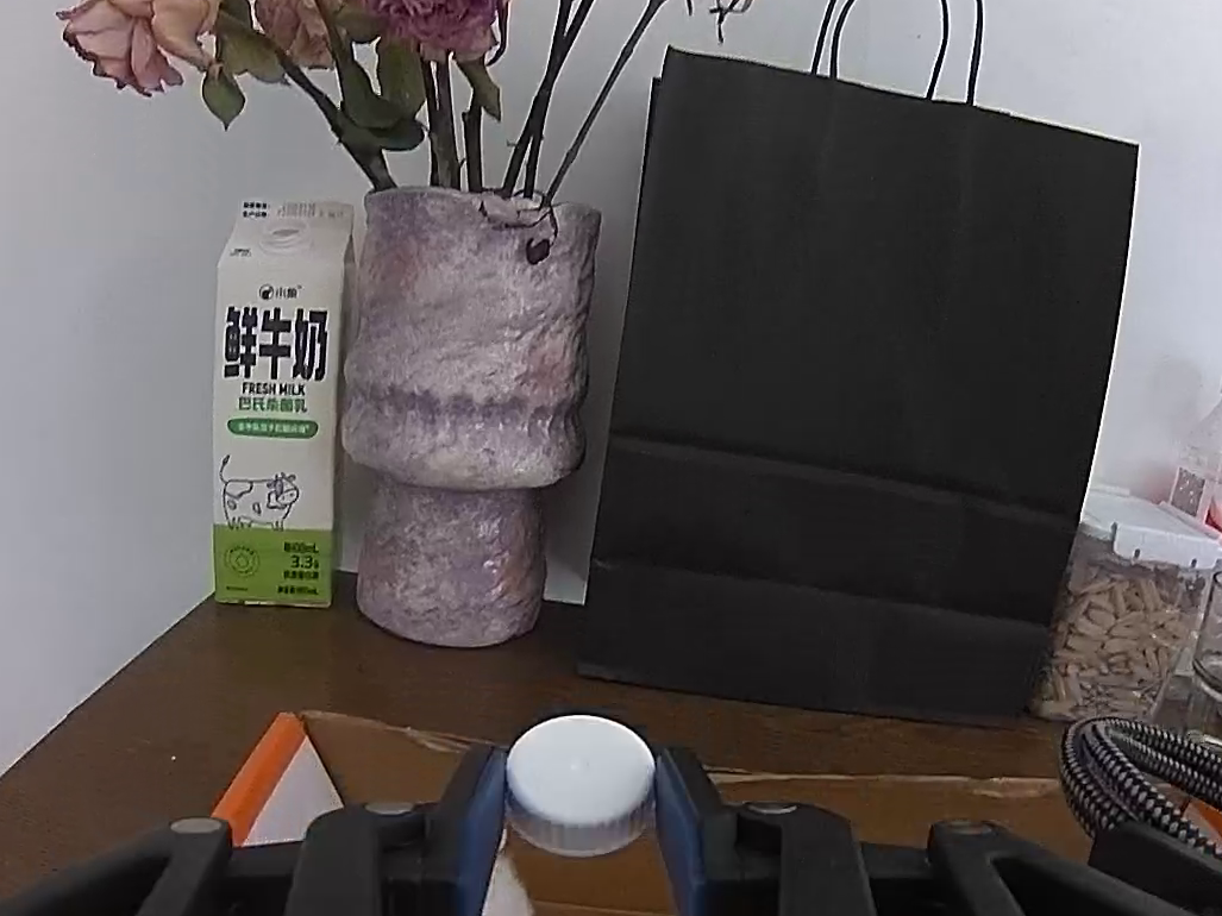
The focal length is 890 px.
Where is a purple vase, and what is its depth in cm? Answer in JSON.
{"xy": [468, 374], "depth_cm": 41.6}
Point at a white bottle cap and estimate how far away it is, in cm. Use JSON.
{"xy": [580, 776], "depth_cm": 13.4}
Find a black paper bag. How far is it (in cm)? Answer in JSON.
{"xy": [871, 325], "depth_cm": 40.8}
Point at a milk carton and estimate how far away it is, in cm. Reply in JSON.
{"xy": [289, 256], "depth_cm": 43.9}
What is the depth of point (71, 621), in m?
0.63
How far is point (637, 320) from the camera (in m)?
0.42
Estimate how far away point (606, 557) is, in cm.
44.9
